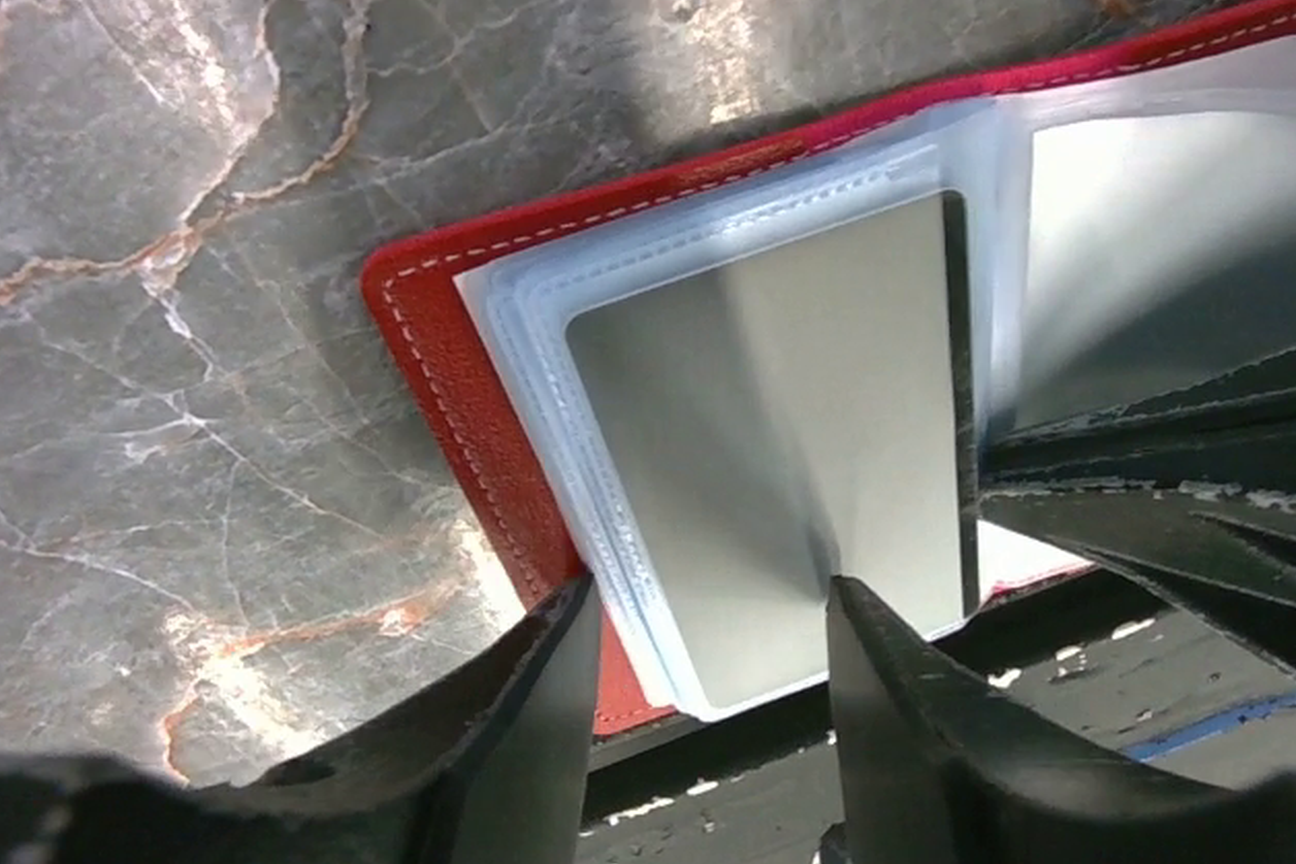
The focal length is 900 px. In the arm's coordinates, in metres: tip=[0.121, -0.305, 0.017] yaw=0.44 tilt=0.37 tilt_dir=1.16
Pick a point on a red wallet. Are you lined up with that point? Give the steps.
Red wallet: pixel (422, 316)
Where the gripper would land: (712, 600)
Error right in the picture ~ -0.037 m
Error up in the picture ~ 0.054 m
Picture right, in the arm's axes = (cos(yaw), sin(yaw)) = (cos(0.44), sin(0.44)) = (0.905, 0.426)
Picture up, in the arm's axes = (-sin(yaw), cos(yaw)) = (-0.426, 0.905)
Move = error right * picture right + error up * picture up = -0.037 * (0.905, 0.426) + 0.054 * (-0.426, 0.905) = (-0.056, 0.033) m
New position = tip + move = (0.121, -0.305) + (-0.056, 0.033) = (0.065, -0.272) m
Distance to move = sqrt((-0.056)**2 + 0.033**2) = 0.065 m
Lined up (within 0.02 m)? 0.065 >= 0.02, so no
